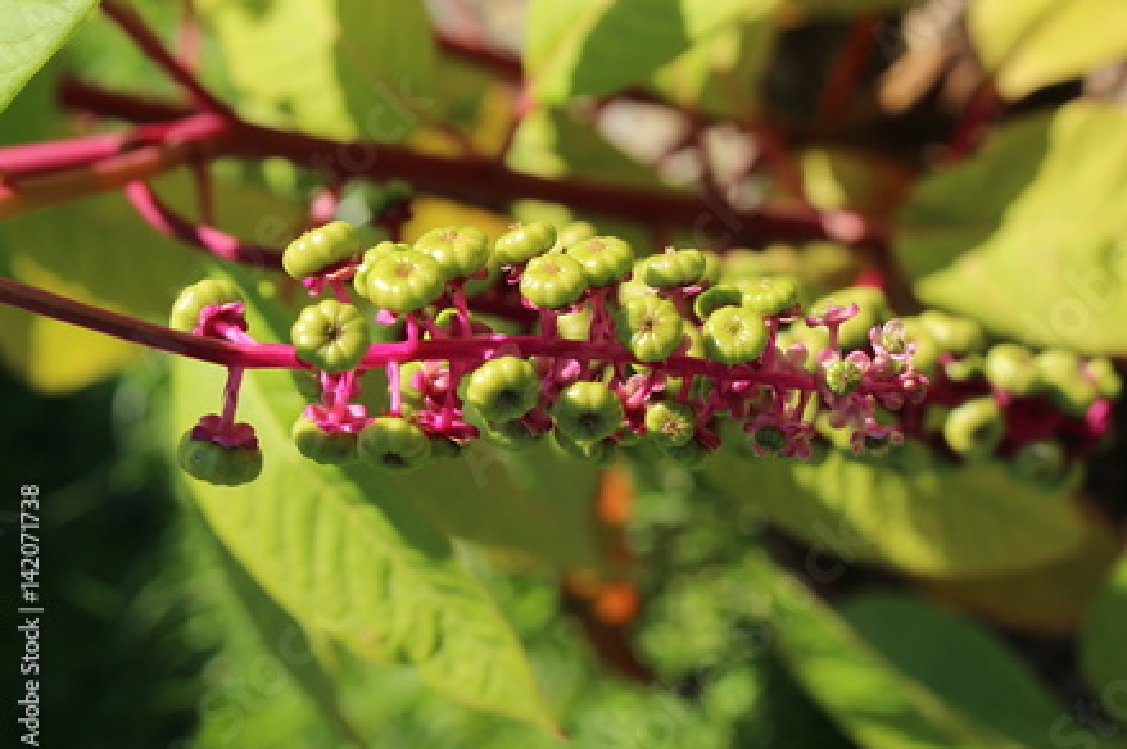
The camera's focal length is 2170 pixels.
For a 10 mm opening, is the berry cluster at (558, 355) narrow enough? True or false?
False
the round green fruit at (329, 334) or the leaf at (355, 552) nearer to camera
round green fruit
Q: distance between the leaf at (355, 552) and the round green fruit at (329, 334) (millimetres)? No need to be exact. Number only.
53
